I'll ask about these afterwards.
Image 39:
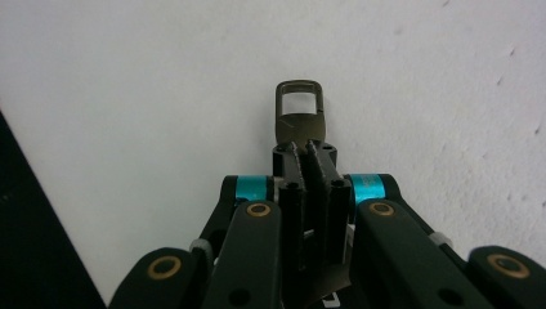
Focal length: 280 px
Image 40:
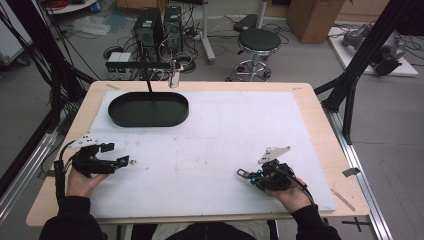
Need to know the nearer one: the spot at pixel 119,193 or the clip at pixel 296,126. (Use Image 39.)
The clip at pixel 296,126
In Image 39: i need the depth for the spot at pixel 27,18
17.4 cm
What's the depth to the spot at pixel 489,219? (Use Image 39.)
11.7 cm
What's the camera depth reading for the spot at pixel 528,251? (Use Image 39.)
11.2 cm
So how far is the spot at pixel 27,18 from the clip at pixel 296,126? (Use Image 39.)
19.0 cm
